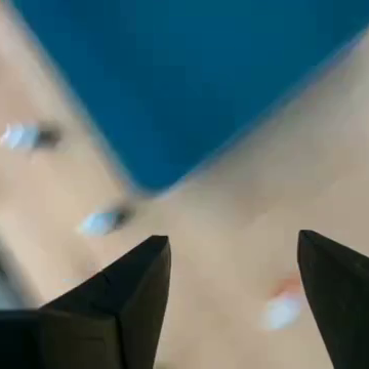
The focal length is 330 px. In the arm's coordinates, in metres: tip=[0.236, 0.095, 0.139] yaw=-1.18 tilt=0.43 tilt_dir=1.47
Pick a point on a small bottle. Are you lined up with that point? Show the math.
Small bottle: pixel (285, 305)
Where the gripper would land: (293, 181)
Error right in the picture ≈ -0.001 m
Error up in the picture ≈ -0.098 m
Picture right, in the arm's axes = (cos(yaw), sin(yaw)) = (cos(-1.18), sin(-1.18)) = (0.381, -0.925)
Picture up, in the arm's axes = (-sin(yaw), cos(yaw)) = (0.925, 0.381)
Move = error right * picture right + error up * picture up = -0.001 * (0.381, -0.925) + (-0.098) * (0.925, 0.381) = (-0.091, -0.036) m
Goal = tip + move = (0.236, 0.095) + (-0.091, -0.036) = (0.145, 0.059) m
Length of the move = sqrt((-0.091)^2 + (-0.036)^2) = 0.098 m
Lined up (within 0.02 m)? 0.098 >= 0.02, so no
